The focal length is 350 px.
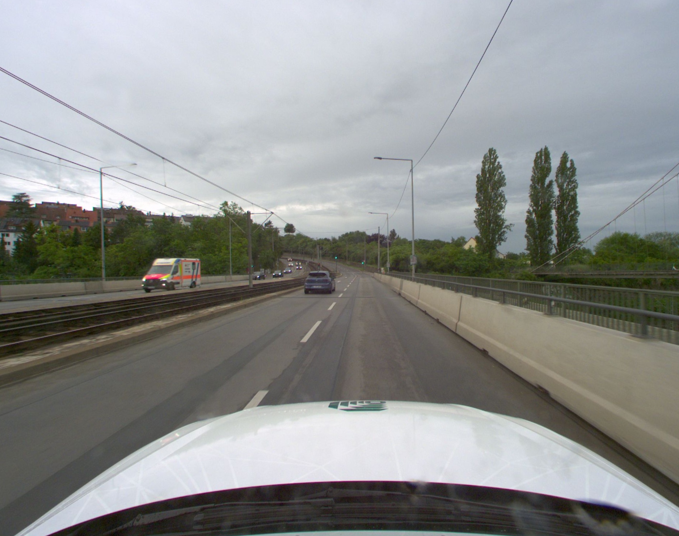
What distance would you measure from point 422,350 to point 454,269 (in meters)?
67.8

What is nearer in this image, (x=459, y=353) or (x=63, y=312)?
(x=459, y=353)

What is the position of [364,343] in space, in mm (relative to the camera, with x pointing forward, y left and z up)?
(7242, -530, -1547)

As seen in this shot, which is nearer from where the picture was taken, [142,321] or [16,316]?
[142,321]

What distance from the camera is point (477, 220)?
245 feet

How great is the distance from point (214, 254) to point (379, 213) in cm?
4045

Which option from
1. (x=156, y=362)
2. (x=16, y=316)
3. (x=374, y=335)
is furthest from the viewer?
(x=16, y=316)

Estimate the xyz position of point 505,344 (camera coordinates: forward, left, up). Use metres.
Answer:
(5.52, -2.68, -1.22)

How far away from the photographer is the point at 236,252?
69.3 metres

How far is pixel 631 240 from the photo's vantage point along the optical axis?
76.2 metres

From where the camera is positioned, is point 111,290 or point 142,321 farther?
point 111,290

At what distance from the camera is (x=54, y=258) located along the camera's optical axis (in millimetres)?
72410

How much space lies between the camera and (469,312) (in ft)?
24.4

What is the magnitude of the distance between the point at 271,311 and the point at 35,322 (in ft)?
22.6

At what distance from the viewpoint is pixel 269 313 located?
41.6ft

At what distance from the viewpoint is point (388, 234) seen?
5853cm

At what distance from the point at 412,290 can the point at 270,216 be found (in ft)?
53.4

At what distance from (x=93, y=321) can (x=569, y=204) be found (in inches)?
3183

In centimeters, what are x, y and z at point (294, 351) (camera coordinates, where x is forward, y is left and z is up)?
(680, 85, -159)

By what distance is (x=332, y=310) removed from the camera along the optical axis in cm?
1345

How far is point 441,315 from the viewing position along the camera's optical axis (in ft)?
31.9

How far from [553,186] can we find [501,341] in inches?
3157

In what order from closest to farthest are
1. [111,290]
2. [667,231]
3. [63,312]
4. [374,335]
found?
[374,335]
[63,312]
[111,290]
[667,231]
